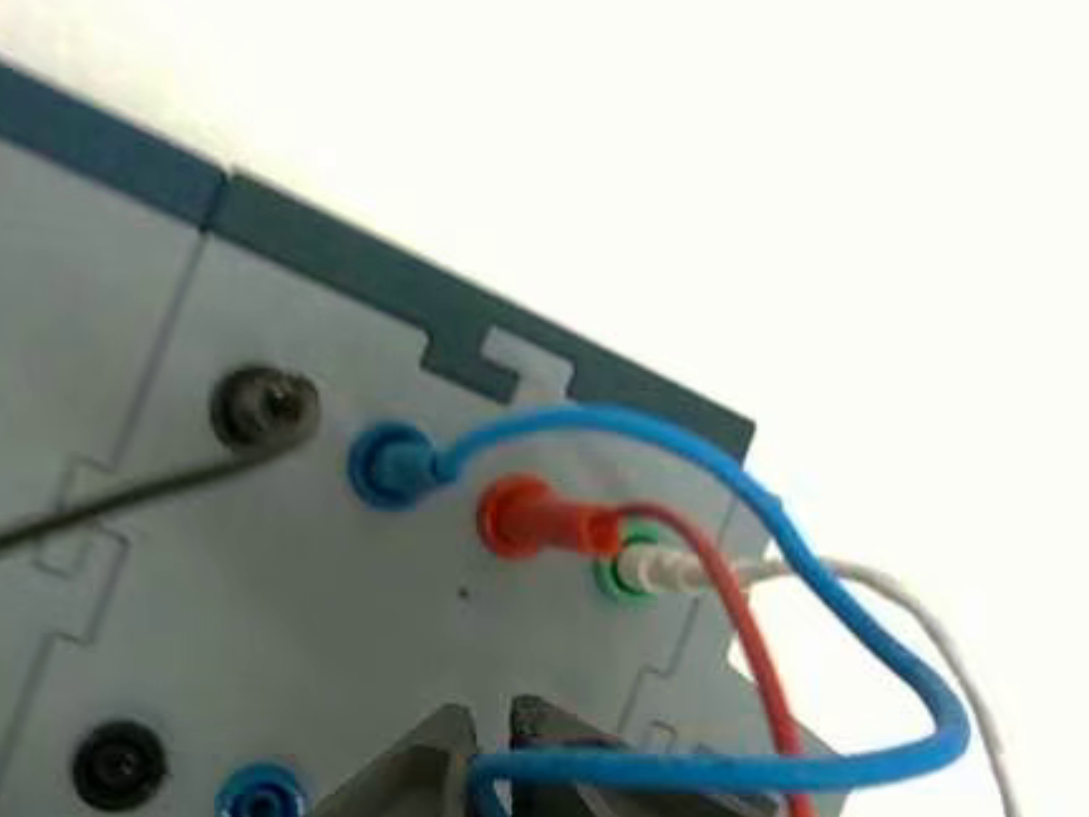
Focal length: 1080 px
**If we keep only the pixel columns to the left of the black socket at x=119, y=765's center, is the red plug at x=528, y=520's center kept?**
No.

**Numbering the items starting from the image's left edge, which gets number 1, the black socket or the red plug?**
The black socket.

